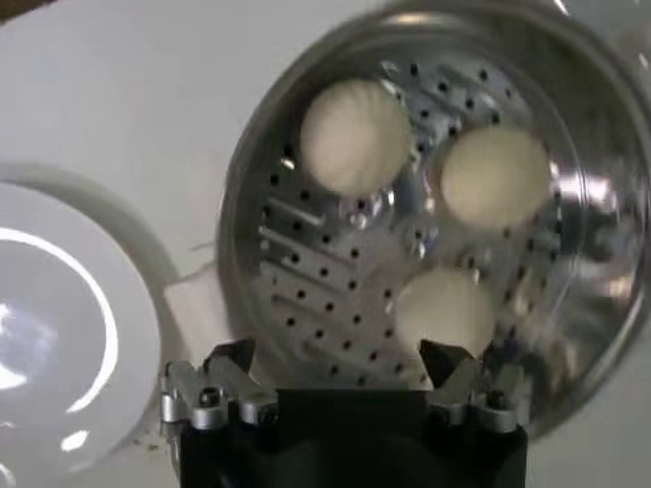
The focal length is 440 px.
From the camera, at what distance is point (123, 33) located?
1.350 feet

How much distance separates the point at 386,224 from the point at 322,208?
5.1 cm

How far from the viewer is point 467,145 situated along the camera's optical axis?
312mm

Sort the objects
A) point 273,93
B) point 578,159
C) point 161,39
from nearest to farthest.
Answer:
point 273,93
point 578,159
point 161,39

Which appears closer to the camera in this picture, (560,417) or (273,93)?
(273,93)

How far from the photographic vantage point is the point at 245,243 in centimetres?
31.9

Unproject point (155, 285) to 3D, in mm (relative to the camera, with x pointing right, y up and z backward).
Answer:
(-180, -44, -457)

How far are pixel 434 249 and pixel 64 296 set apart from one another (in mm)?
372

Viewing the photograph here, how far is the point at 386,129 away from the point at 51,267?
368 millimetres

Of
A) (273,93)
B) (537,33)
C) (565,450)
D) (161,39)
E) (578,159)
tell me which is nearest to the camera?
(273,93)

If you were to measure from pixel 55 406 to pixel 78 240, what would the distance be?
0.190 meters

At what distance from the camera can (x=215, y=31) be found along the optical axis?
1.390 ft

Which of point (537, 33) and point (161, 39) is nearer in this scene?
point (537, 33)

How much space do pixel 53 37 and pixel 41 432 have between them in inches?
16.09

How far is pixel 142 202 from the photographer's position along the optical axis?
44.1 centimetres

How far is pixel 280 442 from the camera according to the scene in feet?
0.455

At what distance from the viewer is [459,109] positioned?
1.069 feet

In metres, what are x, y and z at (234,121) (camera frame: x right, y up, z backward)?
(-0.093, 0.125, -0.441)

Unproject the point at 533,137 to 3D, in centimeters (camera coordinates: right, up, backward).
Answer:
(14.7, 7.5, -30.8)

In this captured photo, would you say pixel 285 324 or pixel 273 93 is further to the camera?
pixel 285 324

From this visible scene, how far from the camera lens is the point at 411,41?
305 millimetres

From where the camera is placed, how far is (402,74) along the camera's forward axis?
12.36 inches

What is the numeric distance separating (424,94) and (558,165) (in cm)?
12.4
